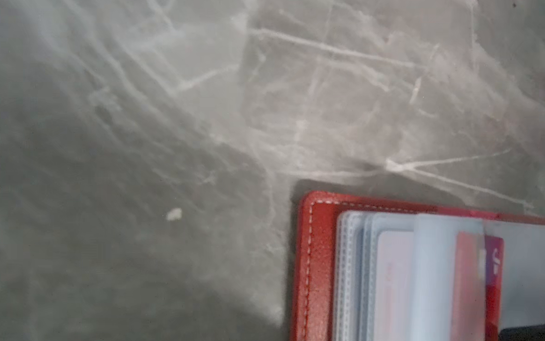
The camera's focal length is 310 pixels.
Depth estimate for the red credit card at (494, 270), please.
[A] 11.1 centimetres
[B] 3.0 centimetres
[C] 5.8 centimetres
[A] 11.1 centimetres
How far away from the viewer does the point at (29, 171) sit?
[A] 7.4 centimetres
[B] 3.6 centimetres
[A] 7.4 centimetres
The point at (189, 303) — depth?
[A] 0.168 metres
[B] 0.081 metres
[B] 0.081 metres
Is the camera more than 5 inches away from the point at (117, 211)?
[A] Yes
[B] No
[B] No
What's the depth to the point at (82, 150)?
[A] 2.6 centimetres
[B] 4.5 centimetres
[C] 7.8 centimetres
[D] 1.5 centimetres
[C] 7.8 centimetres
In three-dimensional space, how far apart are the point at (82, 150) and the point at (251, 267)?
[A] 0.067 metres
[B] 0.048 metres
[B] 0.048 metres
